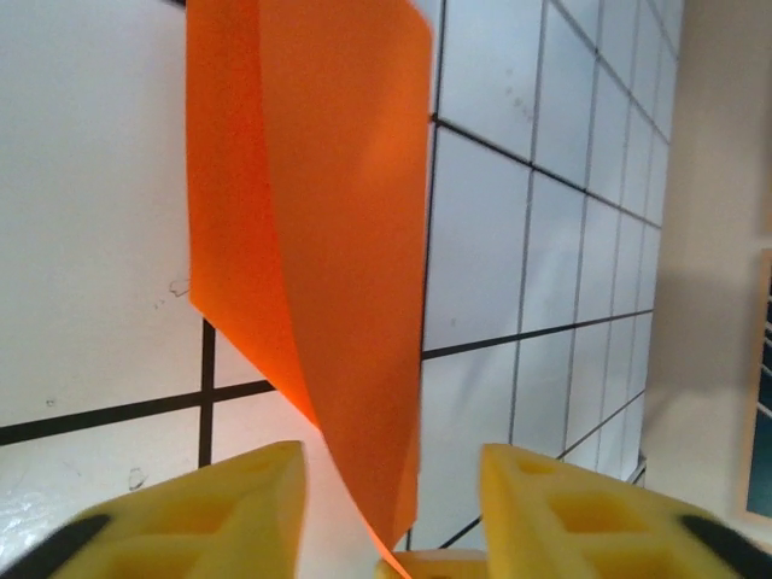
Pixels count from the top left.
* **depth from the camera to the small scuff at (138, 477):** 11.7 centimeters.
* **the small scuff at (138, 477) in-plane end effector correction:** 6.2 centimeters to the left / 2.1 centimeters down.
